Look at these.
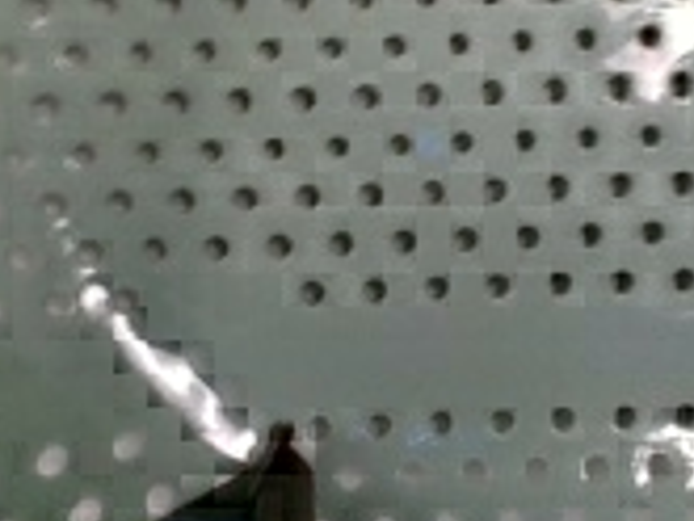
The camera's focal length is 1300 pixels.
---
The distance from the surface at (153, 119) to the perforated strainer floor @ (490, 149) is 1.9 inches.
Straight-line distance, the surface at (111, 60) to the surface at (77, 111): 0.3 inches.
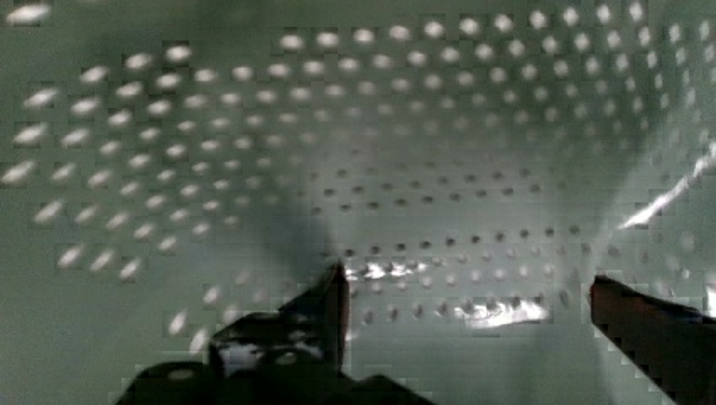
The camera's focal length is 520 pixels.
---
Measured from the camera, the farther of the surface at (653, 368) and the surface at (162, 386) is the surface at (653, 368).
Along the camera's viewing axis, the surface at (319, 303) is 5.2 inches out.
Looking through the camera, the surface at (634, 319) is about 5.8 inches away.
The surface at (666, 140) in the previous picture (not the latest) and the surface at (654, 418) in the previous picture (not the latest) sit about 1.5 inches from each other.
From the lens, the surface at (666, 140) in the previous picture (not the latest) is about 7.1 inches away.
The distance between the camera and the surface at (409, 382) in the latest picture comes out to 7.3 inches.
